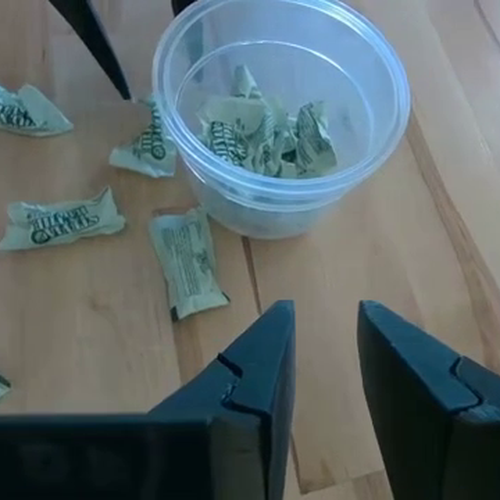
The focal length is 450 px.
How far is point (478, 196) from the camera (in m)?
0.28
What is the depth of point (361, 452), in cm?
21.6
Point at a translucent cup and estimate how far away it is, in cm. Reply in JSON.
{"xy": [315, 54], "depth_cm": 22.6}
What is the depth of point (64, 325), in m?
0.21
